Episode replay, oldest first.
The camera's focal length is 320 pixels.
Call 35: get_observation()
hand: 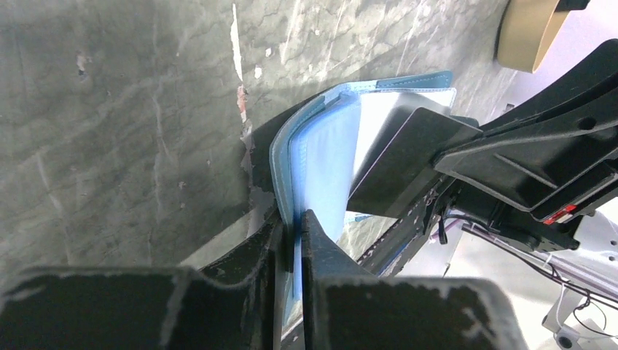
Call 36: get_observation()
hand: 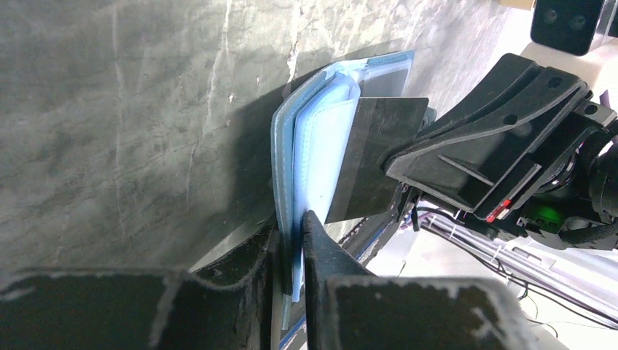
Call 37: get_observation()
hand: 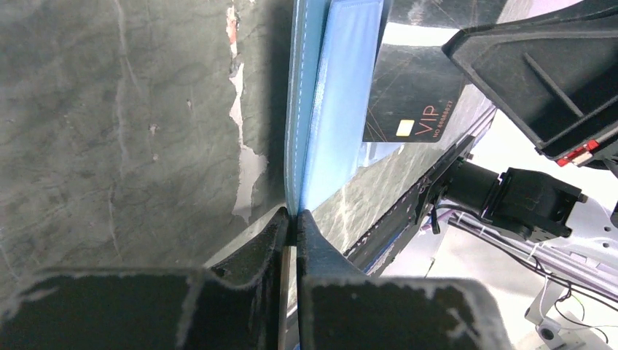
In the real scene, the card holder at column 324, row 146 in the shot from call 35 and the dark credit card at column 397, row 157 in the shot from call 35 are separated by 7.2 cm, point to point.
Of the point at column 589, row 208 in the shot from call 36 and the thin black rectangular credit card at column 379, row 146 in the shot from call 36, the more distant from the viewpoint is the point at column 589, row 208 in the shot from call 36.
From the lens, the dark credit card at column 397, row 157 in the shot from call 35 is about 19.9 cm away.
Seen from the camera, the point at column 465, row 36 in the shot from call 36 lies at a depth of 34.8 cm.
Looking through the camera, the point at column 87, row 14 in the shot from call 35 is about 7.7 cm away.
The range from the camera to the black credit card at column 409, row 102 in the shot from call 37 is 17.0 cm.
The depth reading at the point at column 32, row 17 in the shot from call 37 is 6.3 cm.
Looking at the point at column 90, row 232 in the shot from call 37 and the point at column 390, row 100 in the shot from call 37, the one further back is the point at column 390, row 100 in the shot from call 37.
